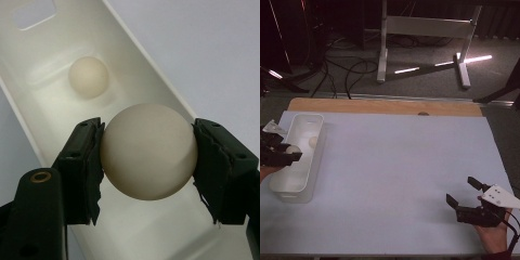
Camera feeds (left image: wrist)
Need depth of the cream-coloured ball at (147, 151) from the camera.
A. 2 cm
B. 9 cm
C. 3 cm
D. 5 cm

B.

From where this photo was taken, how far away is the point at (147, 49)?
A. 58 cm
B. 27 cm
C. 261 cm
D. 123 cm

B.

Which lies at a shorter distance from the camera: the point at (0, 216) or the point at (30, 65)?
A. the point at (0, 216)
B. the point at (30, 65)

A.

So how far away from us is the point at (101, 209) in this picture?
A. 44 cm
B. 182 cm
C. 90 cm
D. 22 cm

D.

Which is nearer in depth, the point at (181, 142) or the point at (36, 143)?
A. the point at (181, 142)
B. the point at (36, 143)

A.

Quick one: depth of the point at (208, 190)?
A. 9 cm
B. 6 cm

A.

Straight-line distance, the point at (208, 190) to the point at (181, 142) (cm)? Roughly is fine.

2 cm

